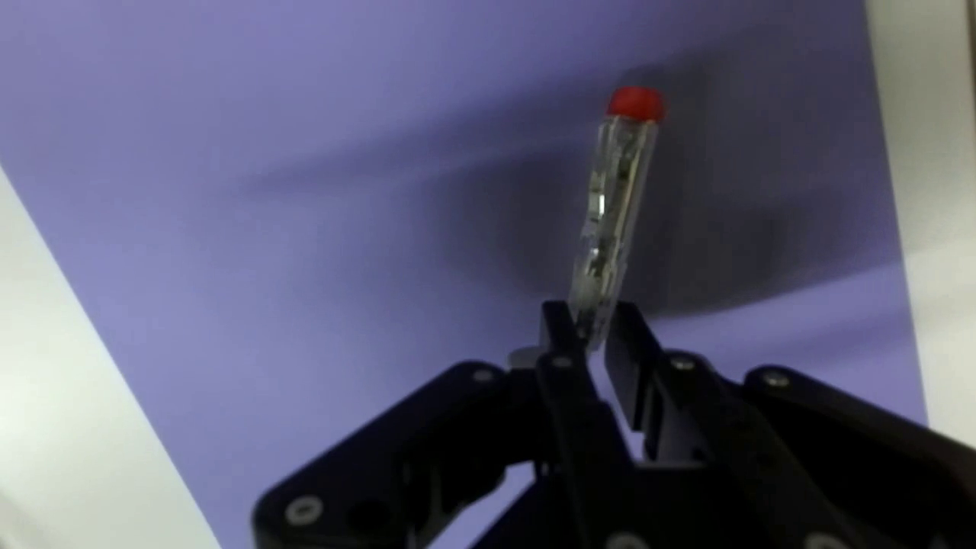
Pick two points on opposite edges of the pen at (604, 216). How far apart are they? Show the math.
Real size: about 1.5 cm
Edges: (586, 212), (636, 224)
Apparent size = sqrt((636 - 586)^2 + (224 - 212)^2) = 51 px
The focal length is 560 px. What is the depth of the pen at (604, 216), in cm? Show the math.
Depth = focal length * real size / apparent size = 560 * 1.5 / 51 = 16.5 cm
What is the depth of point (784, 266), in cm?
18.2
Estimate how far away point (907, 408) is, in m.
0.197
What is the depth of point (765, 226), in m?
0.179
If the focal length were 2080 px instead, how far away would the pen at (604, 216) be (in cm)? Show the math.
Depth = focal length * real size / apparent size = 2080 * 1.5 / 51 = 61.2 cm
